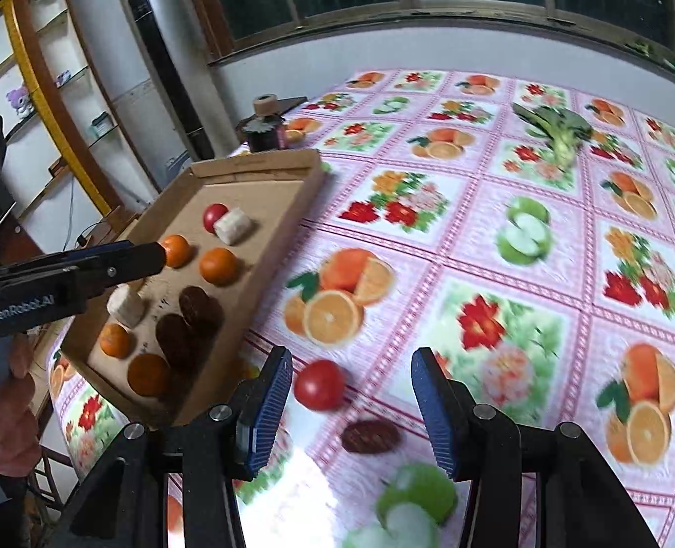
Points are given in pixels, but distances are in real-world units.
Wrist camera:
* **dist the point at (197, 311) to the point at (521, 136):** 425 millimeters
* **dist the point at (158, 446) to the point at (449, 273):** 210 millimeters
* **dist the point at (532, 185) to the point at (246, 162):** 328 millimeters
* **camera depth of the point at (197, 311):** 221 millimeters
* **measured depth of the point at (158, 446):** 65 millimeters
